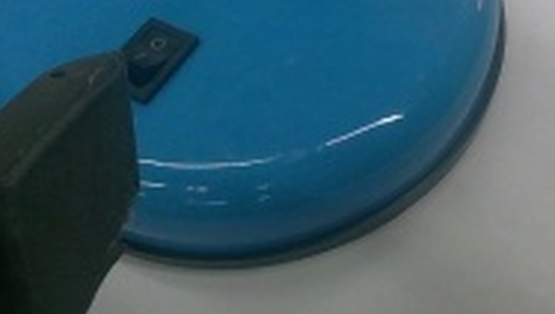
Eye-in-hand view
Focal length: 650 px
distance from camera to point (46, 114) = 8.1 centimetres
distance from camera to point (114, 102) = 9.2 centimetres
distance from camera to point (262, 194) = 13.8 centimetres
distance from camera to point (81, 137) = 8.3 centimetres
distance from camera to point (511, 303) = 13.8 centimetres
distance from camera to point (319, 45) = 14.9 centimetres
